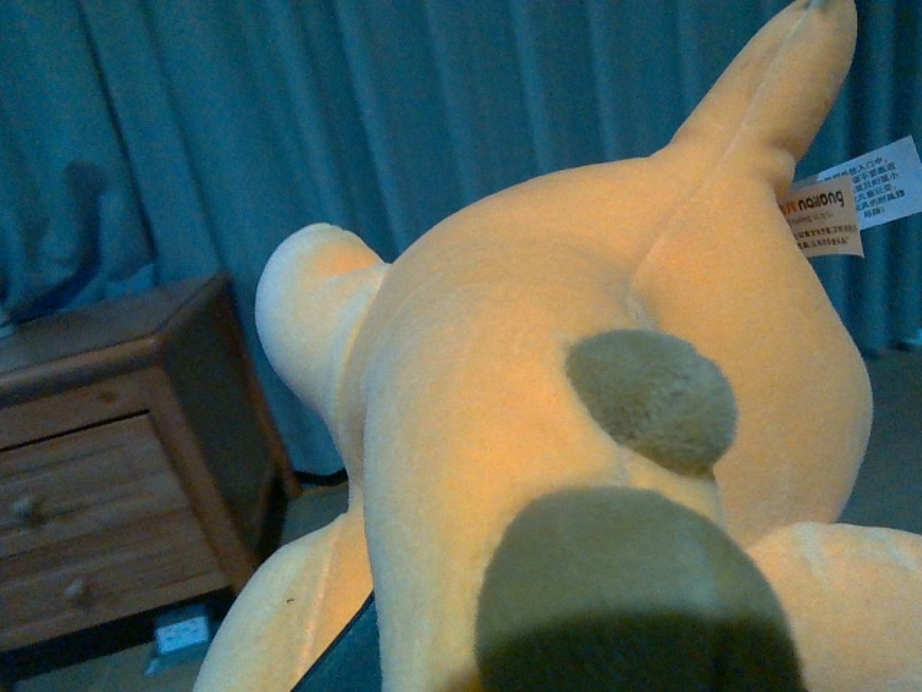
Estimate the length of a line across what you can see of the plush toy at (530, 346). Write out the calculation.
Physical size ≈ 14.2 cm
Edges: (265, 346), (853, 346)
Size in pixels = 853 − 265 = 588 px
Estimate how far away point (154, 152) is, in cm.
90.6
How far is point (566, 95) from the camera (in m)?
0.92
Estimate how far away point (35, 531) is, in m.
0.75
